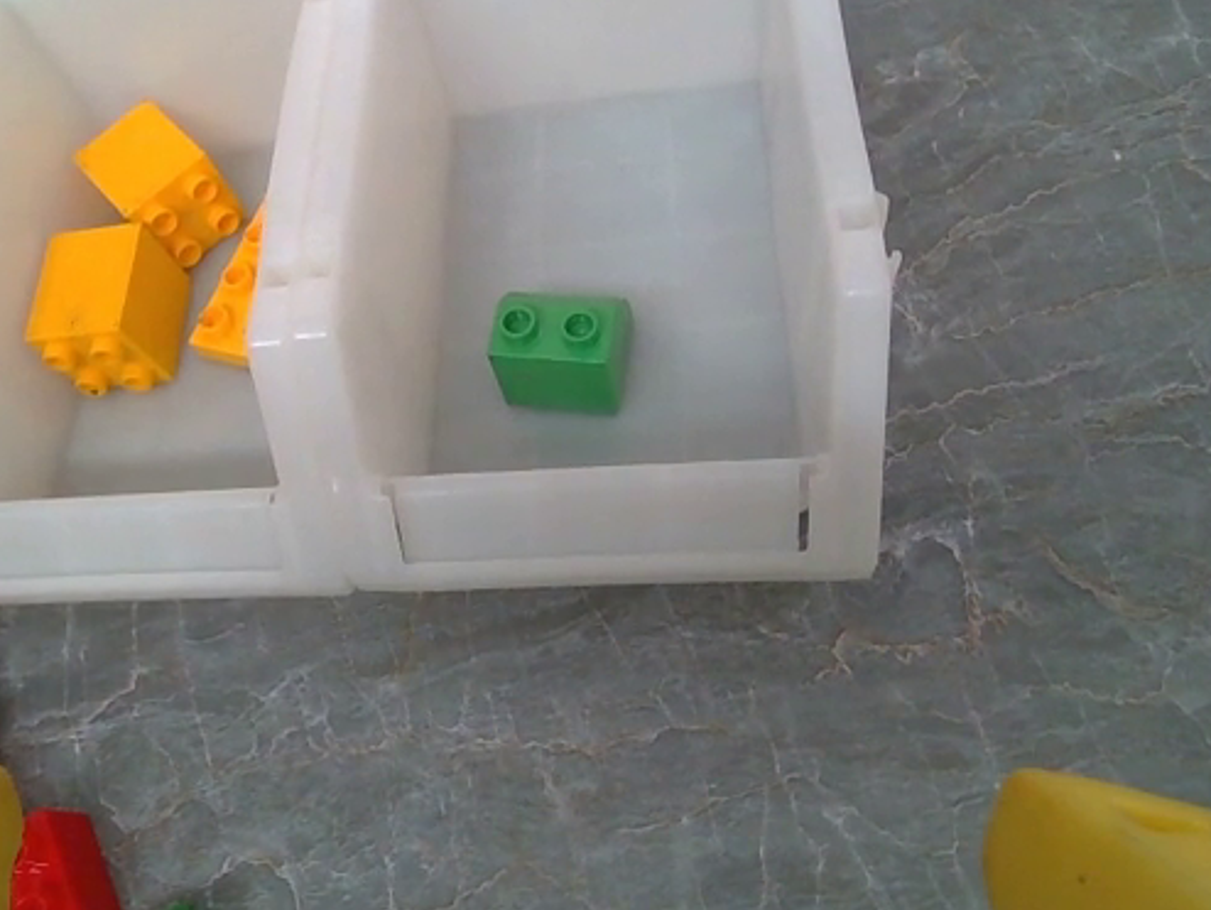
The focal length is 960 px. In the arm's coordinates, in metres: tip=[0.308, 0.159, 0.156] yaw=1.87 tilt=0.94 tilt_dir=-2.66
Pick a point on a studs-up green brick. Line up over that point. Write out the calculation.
Studs-up green brick: at (555, 347)
Where the gripper would land: (656, 880)
Gap right in the image ≈ -0.013 m
Gap up in the image ≈ 0.122 m
Image right, in the arm's axes = (cos(yaw), sin(yaw)) = (cos(1.87), sin(1.87)) = (-0.295, 0.956)
Image up, in the arm's axes = (-sin(yaw), cos(yaw)) = (-0.956, -0.295)
Move = gap right × image right + gap up × image up = -0.013 × (-0.295, 0.956) + 0.122 × (-0.956, -0.295) = (-0.113, -0.048) m
Goal = tip + move = (0.308, 0.159) + (-0.113, -0.048) = (0.195, 0.111) m
Length of the move = √((-0.113)² + (-0.048)²) = 0.123 m
Already lined up (within 0.02 m)? 0.123 ≥ 0.02, so no
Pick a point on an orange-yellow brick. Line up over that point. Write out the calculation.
Orange-yellow brick: at (216, 339)
Where the gripper would land: (656, 880)
Gap right in the image ≈ -0.119 m
Gap up in the image ≈ 0.151 m
Image right, in the arm's axes = (cos(yaw), sin(yaw)) = (cos(1.87), sin(1.87)) = (-0.295, 0.956)
Image up, in the arm's axes = (-sin(yaw), cos(yaw)) = (-0.956, -0.295)
Move = gap right × image right + gap up × image up = -0.119 × (-0.295, 0.956) + 0.151 × (-0.956, -0.295) = (-0.109, -0.158) m
Goal = tip + move = (0.308, 0.159) + (-0.109, -0.158) = (0.199, 0.001) m
Length of the move = √((-0.109)² + (-0.158)²) = 0.192 m
Already lined up (within 0.02 m)? 0.192 ≥ 0.02, so no
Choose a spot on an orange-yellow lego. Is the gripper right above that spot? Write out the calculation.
Orange-yellow lego: at (163, 182)
Where the gripper would land: (656, 880)
Gap right in the image ≈ -0.132 m
Gap up in the image ≈ 0.196 m
Image right, in the arm's axes = (cos(yaw), sin(yaw)) = (cos(1.87), sin(1.87)) = (-0.295, 0.956)
Image up, in the arm's axes = (-sin(yaw), cos(yaw)) = (-0.956, -0.295)
Move = gap right × image right + gap up × image up = -0.132 × (-0.295, 0.956) + 0.196 × (-0.956, -0.295) = (-0.148, -0.184) m
Goal = tip + move = (0.308, 0.159) + (-0.148, -0.184) = (0.160, -0.025) m
Length of the move = √((-0.148)² + (-0.184)²) = 0.236 m
Lined up (within 0.02 m)? 0.236 ≥ 0.02, so no
